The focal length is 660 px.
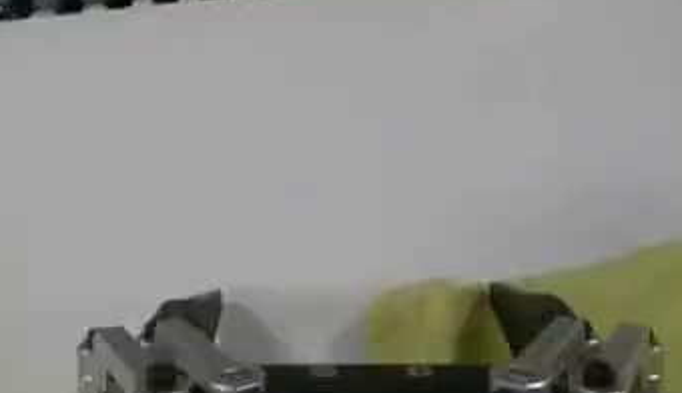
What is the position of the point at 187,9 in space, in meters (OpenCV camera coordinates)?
(-0.098, -0.120, 0.410)

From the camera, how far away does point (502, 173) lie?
0.973 ft

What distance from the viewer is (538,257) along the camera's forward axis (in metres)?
0.259

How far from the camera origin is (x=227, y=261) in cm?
25.4

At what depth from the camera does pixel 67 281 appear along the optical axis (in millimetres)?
246

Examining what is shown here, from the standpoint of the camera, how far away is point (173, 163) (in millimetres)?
300

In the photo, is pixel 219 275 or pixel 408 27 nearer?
pixel 219 275

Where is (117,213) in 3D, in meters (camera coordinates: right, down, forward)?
(-0.094, 0.007, 0.274)

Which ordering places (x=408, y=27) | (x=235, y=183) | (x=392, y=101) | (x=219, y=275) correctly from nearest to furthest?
(x=219, y=275) < (x=235, y=183) < (x=392, y=101) < (x=408, y=27)

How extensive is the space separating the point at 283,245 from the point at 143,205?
0.065m

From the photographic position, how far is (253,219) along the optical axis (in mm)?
273

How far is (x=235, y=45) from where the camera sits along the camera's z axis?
380 mm

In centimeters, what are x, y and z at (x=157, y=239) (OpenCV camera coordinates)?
(-7.3, 1.7, 26.3)

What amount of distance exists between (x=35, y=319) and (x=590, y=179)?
0.758 ft

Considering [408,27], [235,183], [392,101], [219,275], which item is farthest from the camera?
[408,27]

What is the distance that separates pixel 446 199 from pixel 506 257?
0.038 metres

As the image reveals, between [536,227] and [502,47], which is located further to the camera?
[502,47]

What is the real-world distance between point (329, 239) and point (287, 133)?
7.5 centimetres

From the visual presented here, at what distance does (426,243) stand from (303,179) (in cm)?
6.3

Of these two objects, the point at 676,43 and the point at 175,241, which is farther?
the point at 676,43

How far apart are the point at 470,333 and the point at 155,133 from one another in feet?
0.579

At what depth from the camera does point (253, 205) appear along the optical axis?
27.9cm

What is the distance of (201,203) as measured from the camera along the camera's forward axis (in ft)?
0.915
